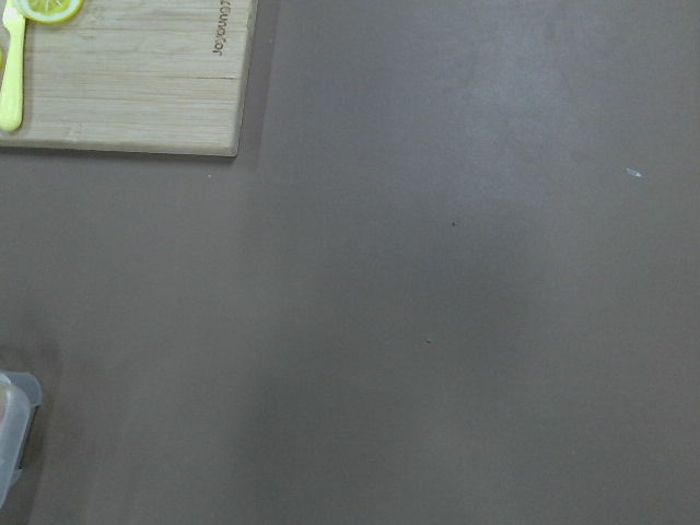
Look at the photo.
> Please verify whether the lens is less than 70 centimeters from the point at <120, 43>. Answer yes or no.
Yes
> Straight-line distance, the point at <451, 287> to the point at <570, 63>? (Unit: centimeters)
21.4 centimeters
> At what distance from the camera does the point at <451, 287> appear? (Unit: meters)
0.400 meters
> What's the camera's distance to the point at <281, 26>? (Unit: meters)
0.456 meters
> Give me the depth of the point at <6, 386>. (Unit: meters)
0.368 meters
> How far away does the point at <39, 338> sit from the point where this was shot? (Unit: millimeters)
428 millimeters
